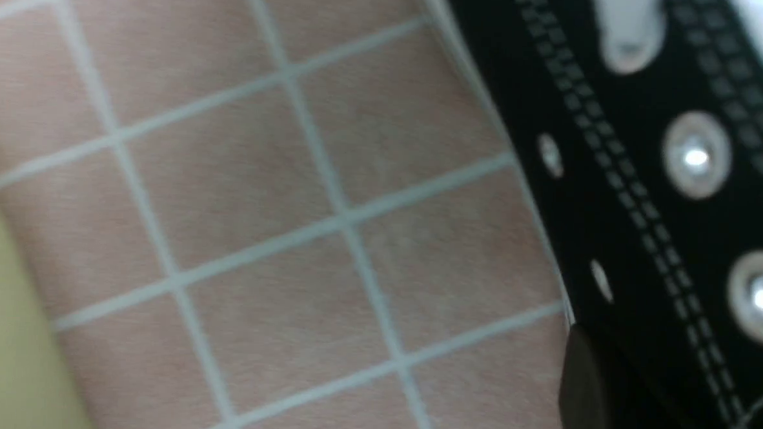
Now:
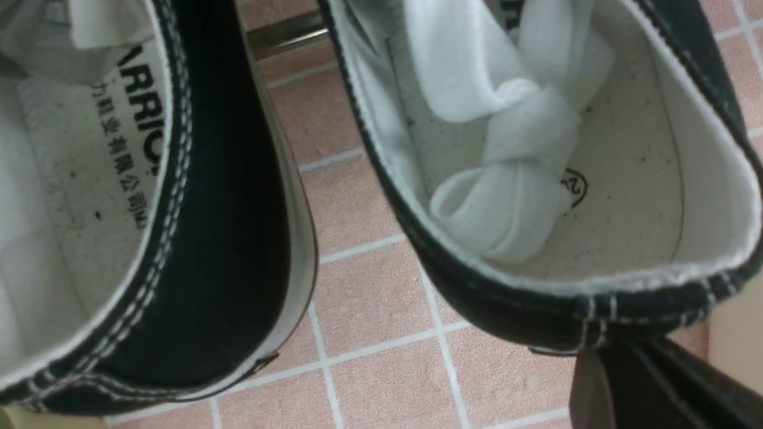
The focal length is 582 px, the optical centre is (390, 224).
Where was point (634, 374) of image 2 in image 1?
on the gripper
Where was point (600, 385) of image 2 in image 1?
on the gripper
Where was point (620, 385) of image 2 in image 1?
on the gripper
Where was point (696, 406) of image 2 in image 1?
on the gripper
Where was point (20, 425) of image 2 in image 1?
out of view
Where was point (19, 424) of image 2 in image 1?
out of view
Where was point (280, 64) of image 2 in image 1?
out of view
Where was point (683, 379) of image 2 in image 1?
on the gripper
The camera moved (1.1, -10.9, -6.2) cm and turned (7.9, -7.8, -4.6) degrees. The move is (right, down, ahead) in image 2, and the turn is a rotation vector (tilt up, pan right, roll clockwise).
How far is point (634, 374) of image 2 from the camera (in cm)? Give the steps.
Match in image 1: it moves with the camera, so can't triangulate
Depth by eye ≈ 9.5 cm
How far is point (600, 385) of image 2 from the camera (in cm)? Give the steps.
Match in image 1: it moves with the camera, so can't triangulate
Depth by eye ≈ 9.9 cm
